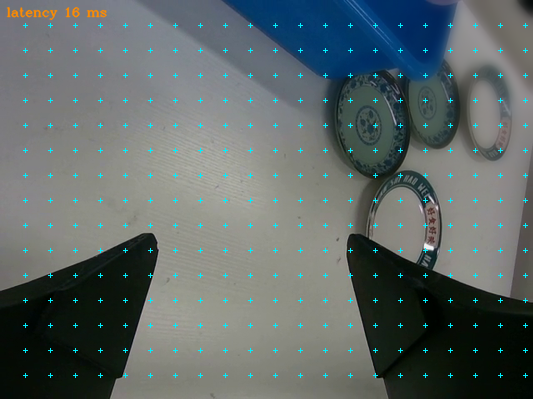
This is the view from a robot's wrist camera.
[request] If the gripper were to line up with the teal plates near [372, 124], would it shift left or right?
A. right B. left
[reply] A. right
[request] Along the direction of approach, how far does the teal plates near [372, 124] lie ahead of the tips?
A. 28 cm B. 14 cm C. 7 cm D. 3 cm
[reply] A. 28 cm
